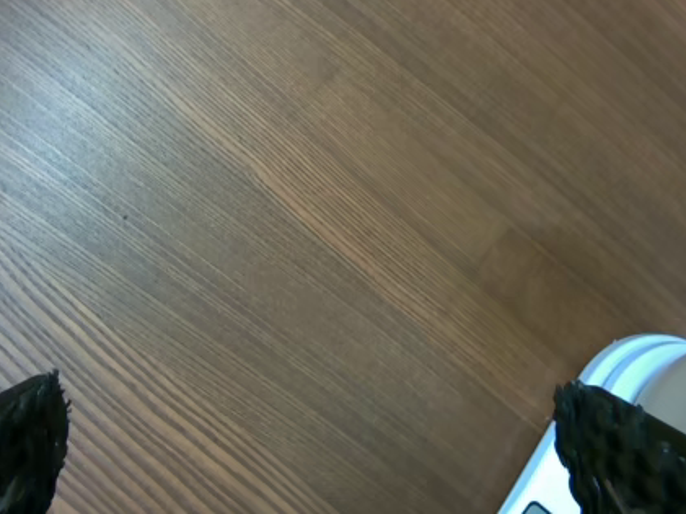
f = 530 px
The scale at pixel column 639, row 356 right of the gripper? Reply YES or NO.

YES

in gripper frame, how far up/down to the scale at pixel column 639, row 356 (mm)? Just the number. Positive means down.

163

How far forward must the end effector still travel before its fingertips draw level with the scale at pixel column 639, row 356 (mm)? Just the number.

205

